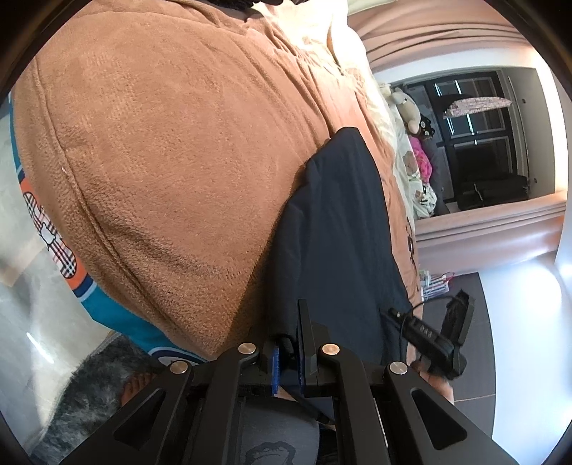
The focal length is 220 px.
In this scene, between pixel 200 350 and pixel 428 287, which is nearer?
pixel 200 350

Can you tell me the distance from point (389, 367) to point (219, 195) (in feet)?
0.352

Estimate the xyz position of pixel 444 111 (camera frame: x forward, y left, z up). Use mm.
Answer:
(1508, -1654, 1432)

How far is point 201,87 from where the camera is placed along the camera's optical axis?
10.1cm

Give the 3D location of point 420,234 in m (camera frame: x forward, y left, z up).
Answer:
(1.613, -1.137, 0.122)

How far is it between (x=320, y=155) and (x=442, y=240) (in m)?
1.862

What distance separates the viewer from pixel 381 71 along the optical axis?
107.9 centimetres

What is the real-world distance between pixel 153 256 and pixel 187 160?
0.048 meters

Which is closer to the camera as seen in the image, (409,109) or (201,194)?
(201,194)

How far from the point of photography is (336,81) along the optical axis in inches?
18.12

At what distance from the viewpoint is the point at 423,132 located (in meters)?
1.536

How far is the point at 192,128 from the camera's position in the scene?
94 mm

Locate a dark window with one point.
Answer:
(476,143)

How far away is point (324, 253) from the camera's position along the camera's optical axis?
17.3cm

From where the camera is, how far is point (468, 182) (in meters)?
1.836

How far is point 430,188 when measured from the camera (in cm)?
151.8

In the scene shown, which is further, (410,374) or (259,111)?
(259,111)

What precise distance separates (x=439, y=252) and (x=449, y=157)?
115.2 cm

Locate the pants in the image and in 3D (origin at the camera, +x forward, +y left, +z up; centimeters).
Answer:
(336,233), at (18.9, -4.4, 1.3)
